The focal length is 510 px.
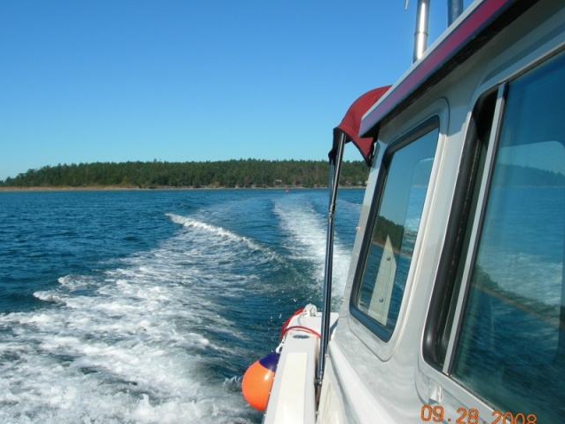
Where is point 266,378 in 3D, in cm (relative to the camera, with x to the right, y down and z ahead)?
(-11, 118, 363)

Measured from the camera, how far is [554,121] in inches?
42.2

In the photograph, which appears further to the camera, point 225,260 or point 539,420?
point 225,260

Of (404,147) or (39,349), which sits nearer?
(404,147)

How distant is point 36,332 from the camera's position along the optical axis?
6.56 meters

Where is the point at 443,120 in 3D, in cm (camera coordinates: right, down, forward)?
(48, -28, 154)

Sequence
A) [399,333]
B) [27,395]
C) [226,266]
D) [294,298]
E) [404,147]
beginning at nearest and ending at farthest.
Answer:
[399,333], [404,147], [27,395], [294,298], [226,266]

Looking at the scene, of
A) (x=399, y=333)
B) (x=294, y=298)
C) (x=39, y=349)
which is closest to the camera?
(x=399, y=333)

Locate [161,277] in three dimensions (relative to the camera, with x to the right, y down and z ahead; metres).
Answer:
(-2.44, 1.32, 10.39)

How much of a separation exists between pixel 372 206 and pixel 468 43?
1060mm

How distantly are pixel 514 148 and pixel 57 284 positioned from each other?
10.4 m

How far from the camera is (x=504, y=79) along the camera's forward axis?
120 centimetres

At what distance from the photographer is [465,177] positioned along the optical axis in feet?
4.53

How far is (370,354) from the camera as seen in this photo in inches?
72.4

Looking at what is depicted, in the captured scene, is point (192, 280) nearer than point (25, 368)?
No

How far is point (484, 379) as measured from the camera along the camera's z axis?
1195 mm

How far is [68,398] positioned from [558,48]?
15.3ft

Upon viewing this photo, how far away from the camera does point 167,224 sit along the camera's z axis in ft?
80.8

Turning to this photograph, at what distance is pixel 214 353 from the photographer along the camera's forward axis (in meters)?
5.79

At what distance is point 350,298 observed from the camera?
2338 mm

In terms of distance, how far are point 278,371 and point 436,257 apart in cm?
195

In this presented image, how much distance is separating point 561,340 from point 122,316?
6.95 metres

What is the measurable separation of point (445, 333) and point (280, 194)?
56.8m
